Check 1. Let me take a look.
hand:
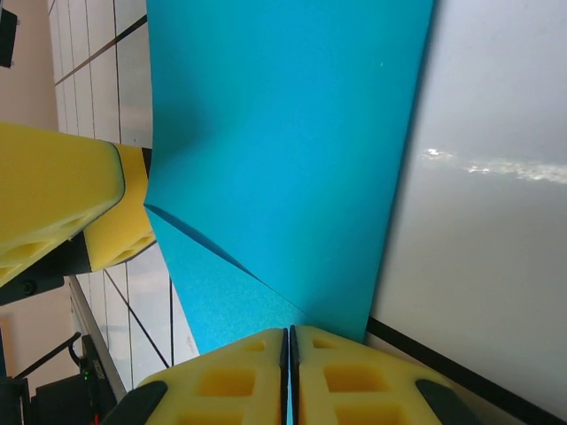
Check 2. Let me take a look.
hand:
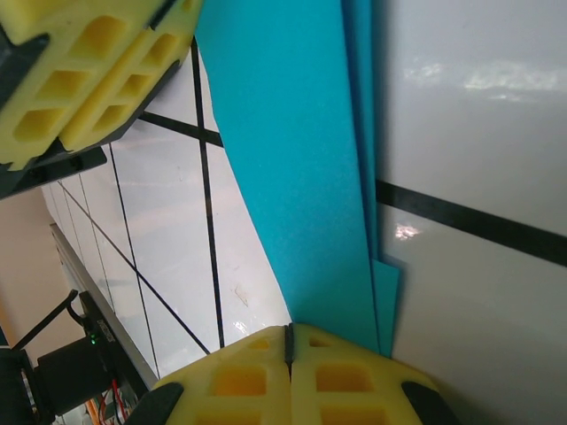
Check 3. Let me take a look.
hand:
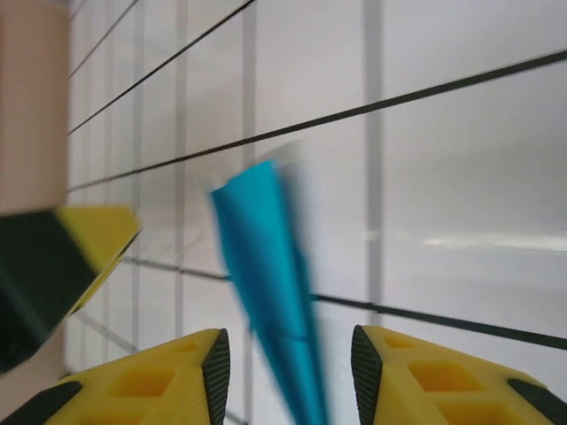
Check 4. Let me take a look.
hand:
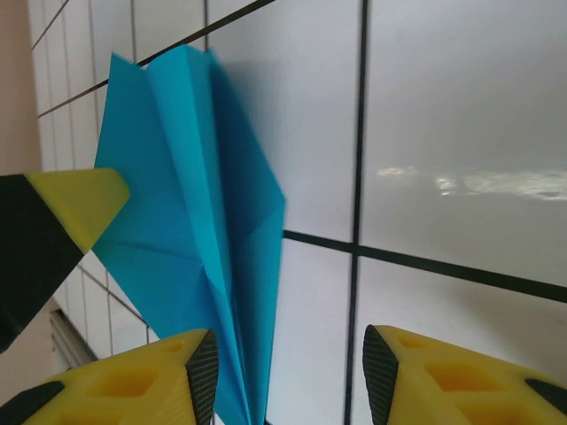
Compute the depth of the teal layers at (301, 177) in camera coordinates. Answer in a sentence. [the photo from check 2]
The estimated depth of the teal layers at (301, 177) from the camera is 7.3 cm.
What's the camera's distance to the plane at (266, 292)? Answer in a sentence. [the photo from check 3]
The plane at (266, 292) lies at roughly 21.6 cm from the camera.
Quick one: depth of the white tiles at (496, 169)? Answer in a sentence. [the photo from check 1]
The white tiles at (496, 169) appears at a camera distance of 5.8 cm.
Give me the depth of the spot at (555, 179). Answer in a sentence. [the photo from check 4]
The range from the camera to the spot at (555, 179) is 8.3 cm.
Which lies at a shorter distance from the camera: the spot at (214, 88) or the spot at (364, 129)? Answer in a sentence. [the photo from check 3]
In the depth comparison of the spot at (214, 88) and the spot at (364, 129), the closer one is the spot at (364, 129).
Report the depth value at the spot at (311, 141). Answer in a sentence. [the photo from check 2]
In camera coordinates, the spot at (311, 141) has a depth of 6.8 cm.
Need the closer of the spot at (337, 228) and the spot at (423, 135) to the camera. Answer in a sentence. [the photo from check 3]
Between the spot at (337, 228) and the spot at (423, 135), the one more in the foreground is the spot at (423, 135).
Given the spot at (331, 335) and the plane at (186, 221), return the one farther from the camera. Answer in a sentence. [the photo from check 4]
As for the spot at (331, 335) and the plane at (186, 221), the farther away is the plane at (186, 221).
